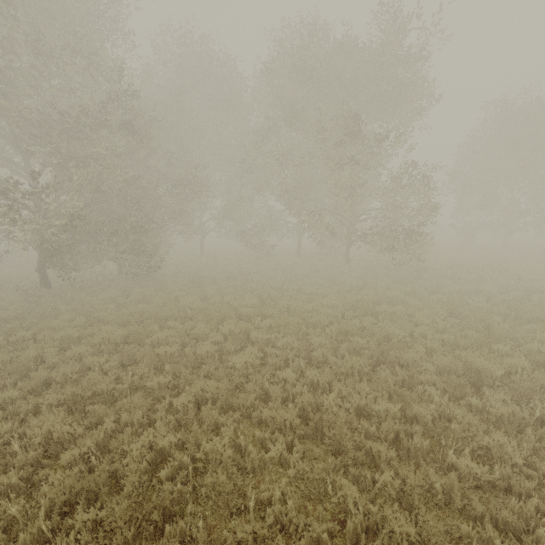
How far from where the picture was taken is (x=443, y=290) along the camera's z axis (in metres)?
12.4

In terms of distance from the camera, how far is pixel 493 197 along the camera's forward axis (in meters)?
22.2

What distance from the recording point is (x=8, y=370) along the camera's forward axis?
7.27 metres

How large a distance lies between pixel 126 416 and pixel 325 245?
746 inches

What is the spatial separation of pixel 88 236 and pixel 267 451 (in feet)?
51.7

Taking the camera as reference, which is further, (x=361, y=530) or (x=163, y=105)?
(x=163, y=105)

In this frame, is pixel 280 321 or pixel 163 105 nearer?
pixel 280 321

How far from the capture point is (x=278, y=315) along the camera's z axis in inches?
408

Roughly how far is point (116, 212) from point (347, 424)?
1718 cm

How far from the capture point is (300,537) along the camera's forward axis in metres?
3.56

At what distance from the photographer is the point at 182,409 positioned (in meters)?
5.81

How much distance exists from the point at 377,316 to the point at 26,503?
411 inches

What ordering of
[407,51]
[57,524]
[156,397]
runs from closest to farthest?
1. [57,524]
2. [156,397]
3. [407,51]

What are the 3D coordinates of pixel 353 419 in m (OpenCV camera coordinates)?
(1.51, 2.73, 5.07)

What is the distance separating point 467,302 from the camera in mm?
11633

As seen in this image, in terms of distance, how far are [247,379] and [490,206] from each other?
25693mm

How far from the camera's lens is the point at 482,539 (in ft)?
10.9

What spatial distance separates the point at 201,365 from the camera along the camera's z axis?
7.61m

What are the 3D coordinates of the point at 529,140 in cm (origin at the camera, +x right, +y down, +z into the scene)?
(1840, -943, 1953)

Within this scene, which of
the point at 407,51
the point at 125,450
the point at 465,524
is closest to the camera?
the point at 465,524

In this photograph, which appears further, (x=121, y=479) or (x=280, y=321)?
(x=280, y=321)

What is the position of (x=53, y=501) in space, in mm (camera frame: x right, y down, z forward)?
(-3175, 3323, 3945)

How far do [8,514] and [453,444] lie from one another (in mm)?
6393
